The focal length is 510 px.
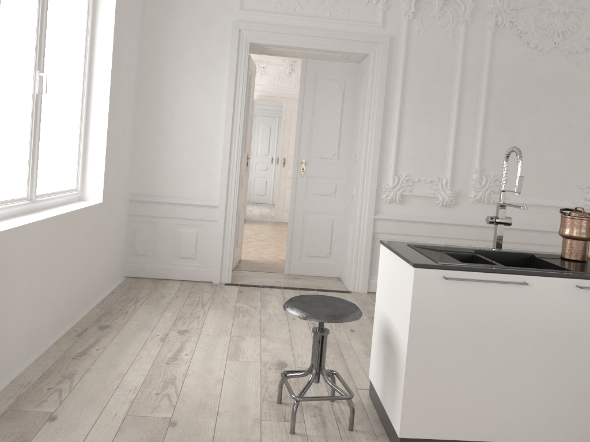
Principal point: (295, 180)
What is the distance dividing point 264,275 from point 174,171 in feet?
5.00

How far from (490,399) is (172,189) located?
11.7ft

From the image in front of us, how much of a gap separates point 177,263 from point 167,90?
1717 mm

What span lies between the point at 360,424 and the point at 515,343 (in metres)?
0.87

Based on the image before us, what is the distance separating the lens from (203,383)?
9.41ft

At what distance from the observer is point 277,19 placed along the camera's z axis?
5.03m

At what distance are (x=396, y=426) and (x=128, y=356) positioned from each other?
170 cm

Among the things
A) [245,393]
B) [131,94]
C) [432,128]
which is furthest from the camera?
[432,128]

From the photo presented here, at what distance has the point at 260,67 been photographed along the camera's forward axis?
1019 cm

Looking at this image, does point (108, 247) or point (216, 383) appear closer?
point (216, 383)

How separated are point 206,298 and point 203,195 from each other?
3.48 ft

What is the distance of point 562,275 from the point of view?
2278mm

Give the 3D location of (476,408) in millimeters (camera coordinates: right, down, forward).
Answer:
(811, 1025, 2281)

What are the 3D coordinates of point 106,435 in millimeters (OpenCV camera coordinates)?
(-842, 1139, 2273)

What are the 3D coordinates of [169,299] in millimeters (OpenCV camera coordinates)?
(-1088, 1032, 4404)

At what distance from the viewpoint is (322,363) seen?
2.56 meters

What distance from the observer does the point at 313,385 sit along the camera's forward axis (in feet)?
9.67

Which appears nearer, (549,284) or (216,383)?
(549,284)

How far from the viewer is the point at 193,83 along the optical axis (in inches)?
197

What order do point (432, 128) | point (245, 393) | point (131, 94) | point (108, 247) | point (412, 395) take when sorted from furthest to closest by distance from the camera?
point (432, 128)
point (131, 94)
point (108, 247)
point (245, 393)
point (412, 395)

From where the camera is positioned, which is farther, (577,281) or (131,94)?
(131,94)

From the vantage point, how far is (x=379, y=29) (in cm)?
510

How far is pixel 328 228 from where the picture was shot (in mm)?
5728
